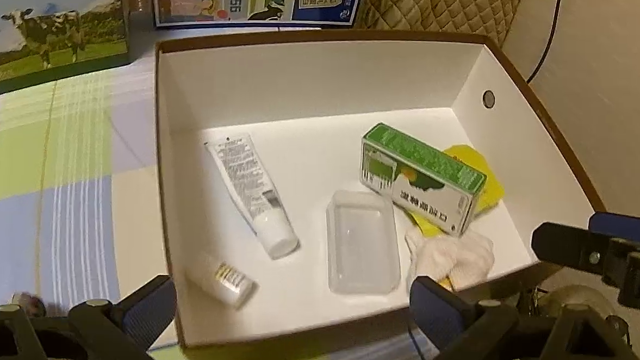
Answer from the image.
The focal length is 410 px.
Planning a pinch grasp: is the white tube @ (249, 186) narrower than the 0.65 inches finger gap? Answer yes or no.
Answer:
No
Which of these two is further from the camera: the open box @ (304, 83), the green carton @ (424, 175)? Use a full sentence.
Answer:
Comparing the green carton @ (424, 175) and the open box @ (304, 83), the more distant object is the open box.
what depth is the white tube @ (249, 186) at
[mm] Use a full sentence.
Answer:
In camera coordinates, the white tube @ (249, 186) has a depth of 365 millimetres.
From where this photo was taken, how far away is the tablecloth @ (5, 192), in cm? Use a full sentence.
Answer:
The tablecloth @ (5, 192) sits 33.6 centimetres from the camera.
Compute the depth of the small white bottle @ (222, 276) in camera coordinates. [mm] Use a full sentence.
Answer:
In camera coordinates, the small white bottle @ (222, 276) has a depth of 306 millimetres.
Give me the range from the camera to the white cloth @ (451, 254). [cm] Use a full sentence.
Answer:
The white cloth @ (451, 254) lies at roughly 30.6 centimetres from the camera.
